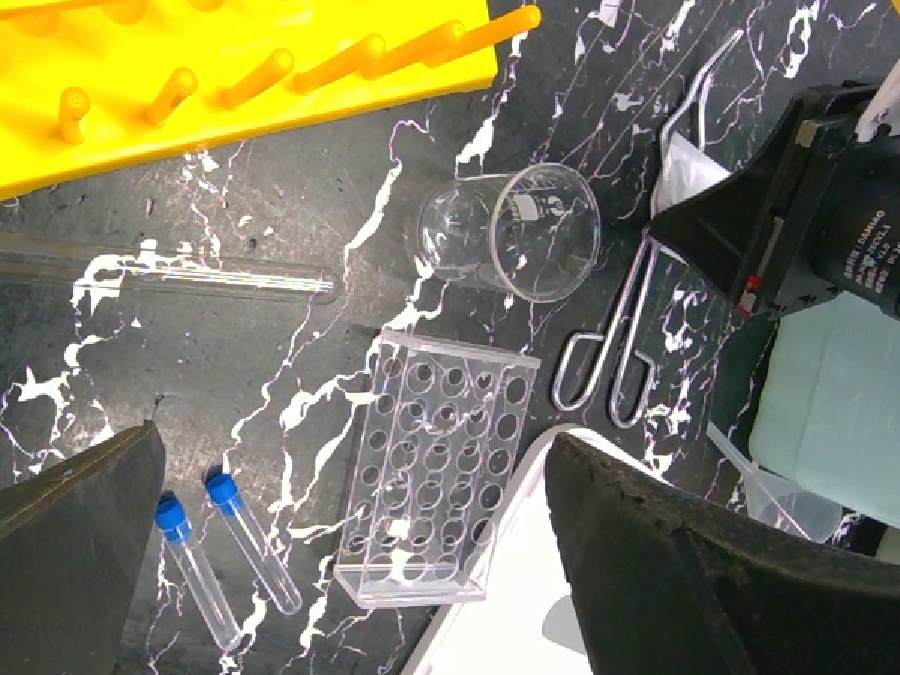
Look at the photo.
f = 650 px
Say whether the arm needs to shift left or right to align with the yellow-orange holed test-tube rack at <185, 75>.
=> left
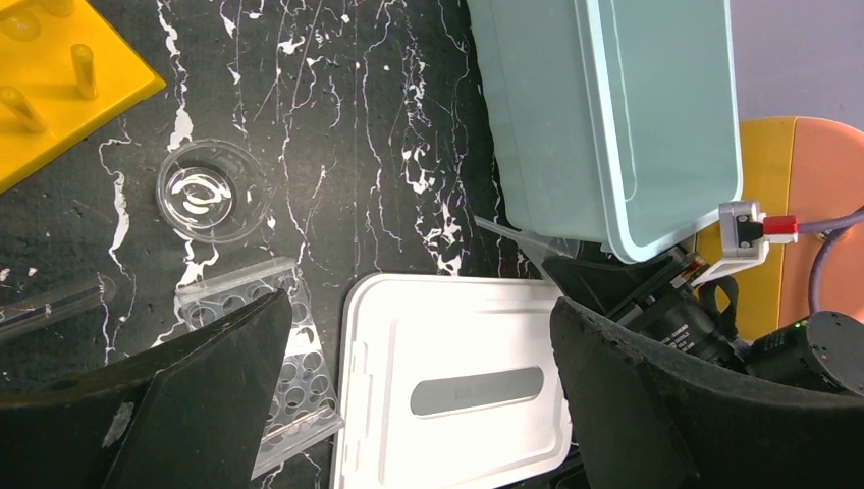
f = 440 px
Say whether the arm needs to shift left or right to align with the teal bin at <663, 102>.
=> right
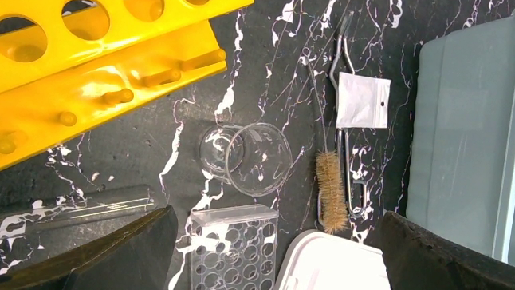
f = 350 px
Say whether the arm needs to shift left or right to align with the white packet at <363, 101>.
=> right
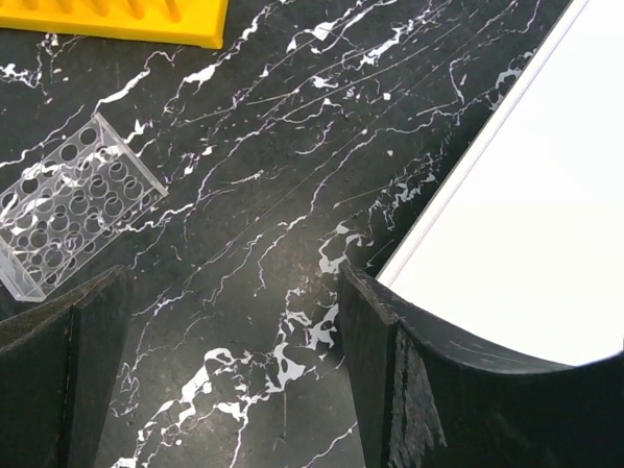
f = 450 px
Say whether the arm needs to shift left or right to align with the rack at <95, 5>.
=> left
